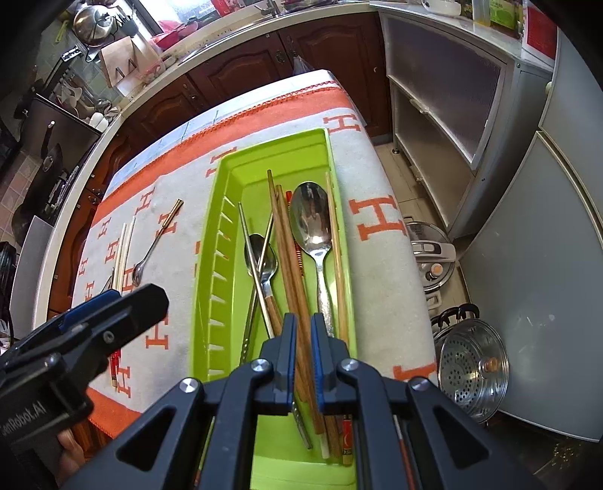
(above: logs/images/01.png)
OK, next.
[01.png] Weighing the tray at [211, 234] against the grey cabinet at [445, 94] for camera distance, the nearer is the tray.
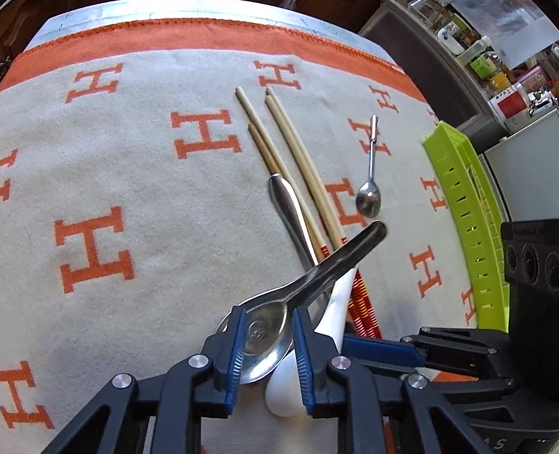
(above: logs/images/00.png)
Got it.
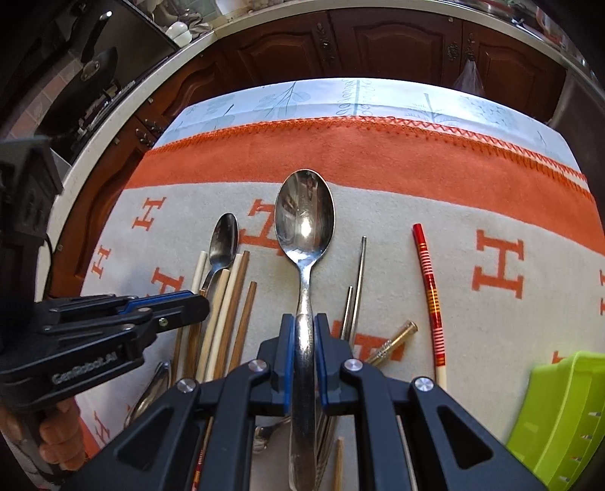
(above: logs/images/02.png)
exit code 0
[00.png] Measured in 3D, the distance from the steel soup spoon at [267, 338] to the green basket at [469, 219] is 0.297 metres.
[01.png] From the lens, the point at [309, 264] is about 0.194 metres away.
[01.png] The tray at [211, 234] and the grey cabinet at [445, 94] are 0.632 metres apart.
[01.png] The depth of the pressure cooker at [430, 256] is 0.630 metres.
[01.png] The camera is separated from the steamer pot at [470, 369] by 0.441 metres.
